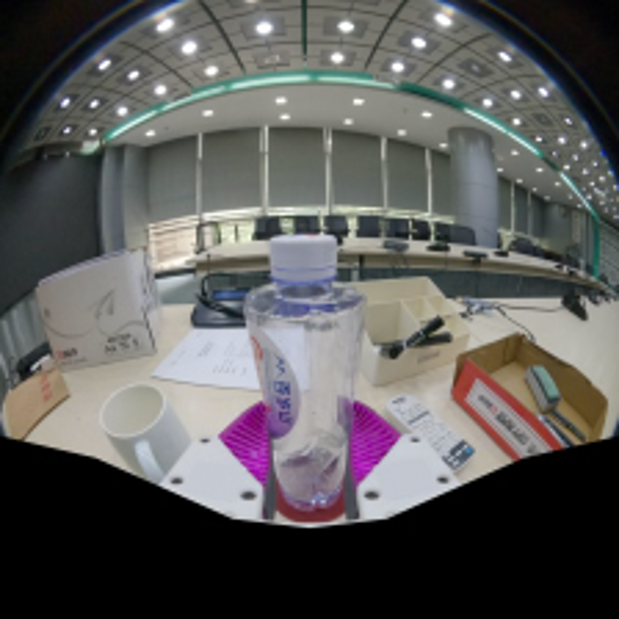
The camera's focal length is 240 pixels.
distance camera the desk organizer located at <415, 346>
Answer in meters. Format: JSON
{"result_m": 0.346}
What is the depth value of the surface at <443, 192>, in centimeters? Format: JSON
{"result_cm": 524.4}
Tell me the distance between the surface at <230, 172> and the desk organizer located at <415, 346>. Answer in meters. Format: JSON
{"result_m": 5.176}
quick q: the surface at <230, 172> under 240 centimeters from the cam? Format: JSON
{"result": false}
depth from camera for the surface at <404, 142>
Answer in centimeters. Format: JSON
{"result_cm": 458.7}
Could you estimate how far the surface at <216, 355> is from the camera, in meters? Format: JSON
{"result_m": 0.441}
